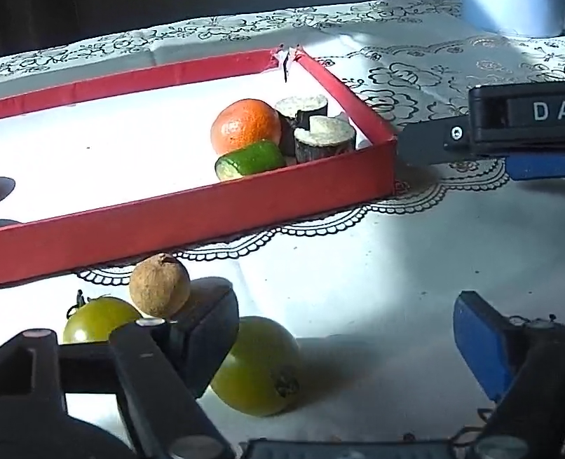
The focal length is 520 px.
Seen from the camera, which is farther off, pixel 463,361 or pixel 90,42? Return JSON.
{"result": "pixel 90,42"}
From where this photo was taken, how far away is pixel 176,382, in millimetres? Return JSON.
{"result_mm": 84}
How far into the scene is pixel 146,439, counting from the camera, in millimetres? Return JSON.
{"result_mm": 71}
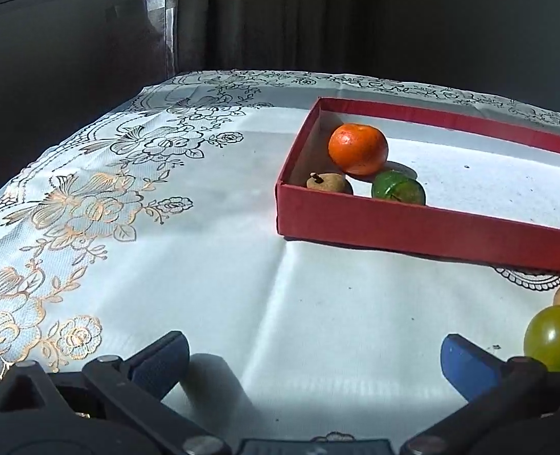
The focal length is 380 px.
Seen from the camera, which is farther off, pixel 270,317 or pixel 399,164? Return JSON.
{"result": "pixel 399,164"}
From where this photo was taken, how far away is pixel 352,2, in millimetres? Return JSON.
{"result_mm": 1077}
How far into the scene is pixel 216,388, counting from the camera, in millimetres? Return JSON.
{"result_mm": 142}
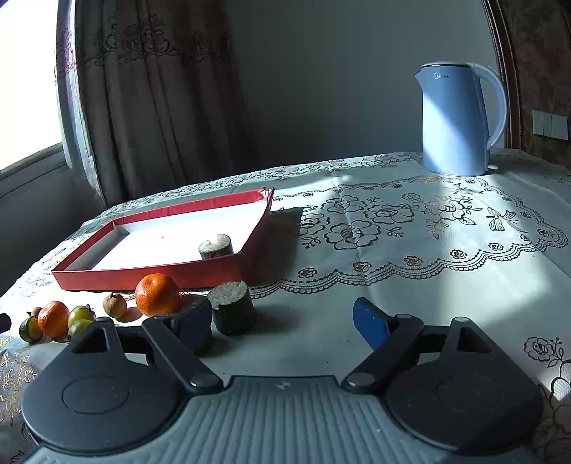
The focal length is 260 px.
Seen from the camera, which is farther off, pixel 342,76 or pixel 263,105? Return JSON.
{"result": "pixel 263,105"}
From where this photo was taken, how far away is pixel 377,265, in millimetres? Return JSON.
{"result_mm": 239}
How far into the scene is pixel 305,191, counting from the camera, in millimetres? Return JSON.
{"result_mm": 471}
